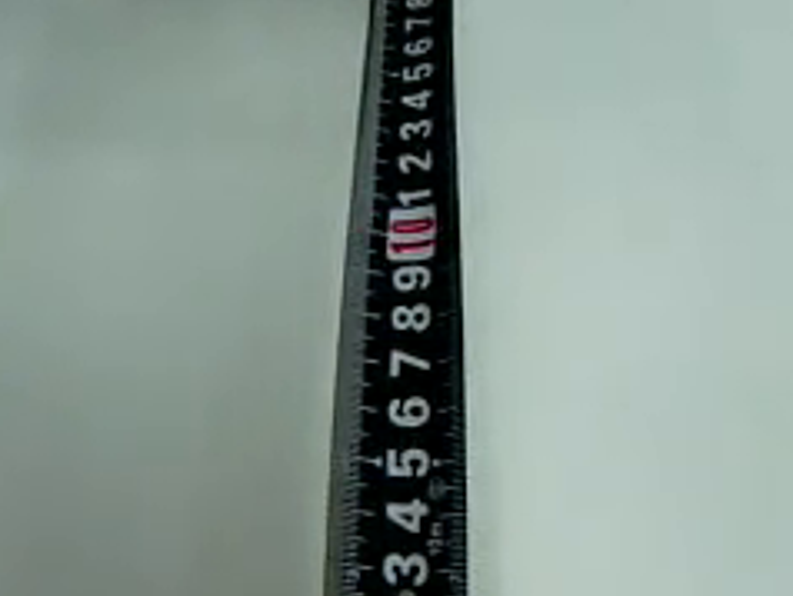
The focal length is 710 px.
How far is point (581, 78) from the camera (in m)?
0.182
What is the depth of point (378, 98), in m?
0.164
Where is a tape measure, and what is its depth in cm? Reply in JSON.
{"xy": [398, 484], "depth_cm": 12.5}
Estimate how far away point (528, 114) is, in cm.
17.6
